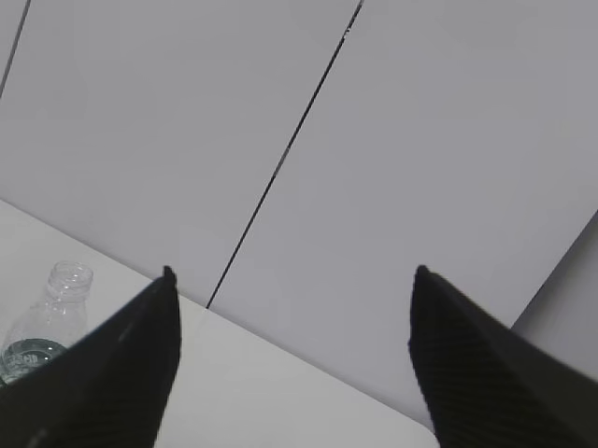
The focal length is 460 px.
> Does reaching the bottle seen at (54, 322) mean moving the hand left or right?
Left
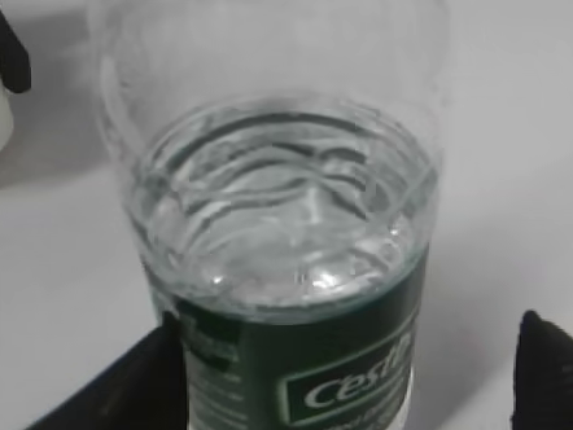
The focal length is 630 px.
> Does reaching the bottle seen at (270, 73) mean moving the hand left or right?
Left
